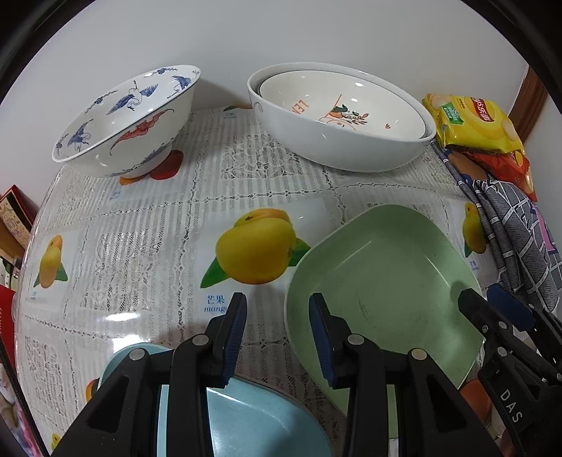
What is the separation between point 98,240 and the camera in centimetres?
15.5

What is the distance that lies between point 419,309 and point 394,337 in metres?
0.031

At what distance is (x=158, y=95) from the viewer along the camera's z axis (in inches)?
7.81

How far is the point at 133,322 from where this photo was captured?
0.124 m

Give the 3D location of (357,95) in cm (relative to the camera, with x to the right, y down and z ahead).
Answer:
(10.4, -19.6, 22.1)

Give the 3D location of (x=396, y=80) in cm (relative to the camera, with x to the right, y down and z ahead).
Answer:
(18.7, -26.0, 22.9)

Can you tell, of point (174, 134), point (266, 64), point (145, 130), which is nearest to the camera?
point (145, 130)

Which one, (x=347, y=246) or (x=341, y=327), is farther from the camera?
(x=347, y=246)

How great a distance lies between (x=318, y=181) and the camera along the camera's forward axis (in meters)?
0.189

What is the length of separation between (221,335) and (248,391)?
0.035m

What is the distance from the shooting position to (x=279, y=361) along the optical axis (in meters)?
0.122

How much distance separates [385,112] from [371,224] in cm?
17.7

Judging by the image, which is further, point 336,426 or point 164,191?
point 164,191

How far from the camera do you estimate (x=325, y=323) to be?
0.282 feet

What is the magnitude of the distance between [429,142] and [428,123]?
4.9cm

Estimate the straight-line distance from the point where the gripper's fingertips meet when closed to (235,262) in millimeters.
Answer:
38

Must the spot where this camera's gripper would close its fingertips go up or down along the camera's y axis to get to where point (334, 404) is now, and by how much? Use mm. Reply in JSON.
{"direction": "down", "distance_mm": 66}

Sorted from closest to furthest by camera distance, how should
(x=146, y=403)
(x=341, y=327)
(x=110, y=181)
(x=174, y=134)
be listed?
(x=146, y=403)
(x=341, y=327)
(x=174, y=134)
(x=110, y=181)

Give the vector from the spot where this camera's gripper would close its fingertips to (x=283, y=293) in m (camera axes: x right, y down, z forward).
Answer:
(0.004, -0.002, 0.010)

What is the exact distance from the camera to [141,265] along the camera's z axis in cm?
14.6

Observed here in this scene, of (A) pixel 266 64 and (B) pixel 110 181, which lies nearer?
(B) pixel 110 181

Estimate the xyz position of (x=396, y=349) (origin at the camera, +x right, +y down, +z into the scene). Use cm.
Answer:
(8.3, 7.4, 12.2)

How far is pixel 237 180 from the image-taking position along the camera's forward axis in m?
0.187

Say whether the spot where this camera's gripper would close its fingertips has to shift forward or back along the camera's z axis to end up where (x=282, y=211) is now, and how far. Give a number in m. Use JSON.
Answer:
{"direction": "forward", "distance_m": 0.036}

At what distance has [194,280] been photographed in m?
0.140

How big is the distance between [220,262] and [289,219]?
61 millimetres

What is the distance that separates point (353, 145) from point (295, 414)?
0.168m
